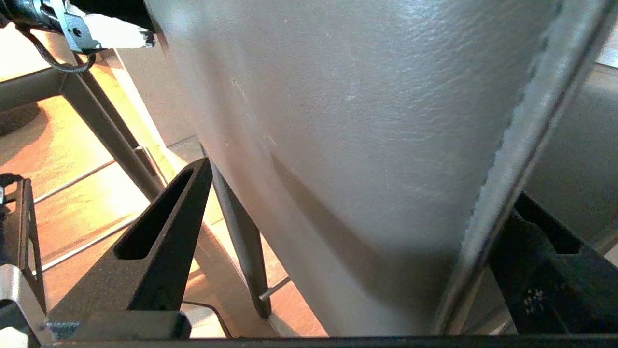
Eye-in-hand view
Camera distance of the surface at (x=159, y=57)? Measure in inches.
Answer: It's 43.4 in away.
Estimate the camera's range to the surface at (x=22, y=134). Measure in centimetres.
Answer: 145.9 cm from the camera.
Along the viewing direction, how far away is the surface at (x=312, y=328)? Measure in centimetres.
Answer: Approximately 73.1 cm.
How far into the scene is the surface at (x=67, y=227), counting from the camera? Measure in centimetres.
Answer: Looks like 101.5 cm.
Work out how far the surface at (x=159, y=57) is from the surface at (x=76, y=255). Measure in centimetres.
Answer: Straight line: 70.6 cm.
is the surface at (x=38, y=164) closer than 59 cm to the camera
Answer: no
